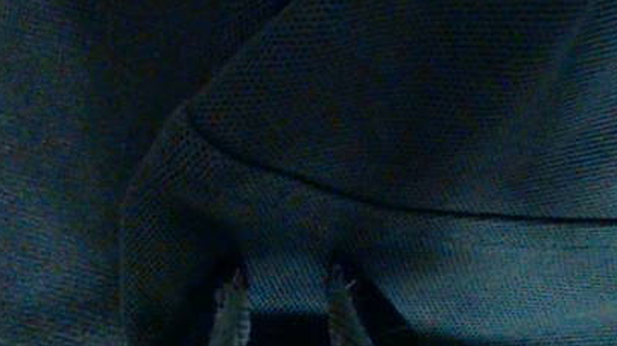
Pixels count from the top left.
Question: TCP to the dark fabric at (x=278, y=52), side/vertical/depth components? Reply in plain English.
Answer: The move is 0.001 meters left, 0.044 meters up and 0.010 meters forward.

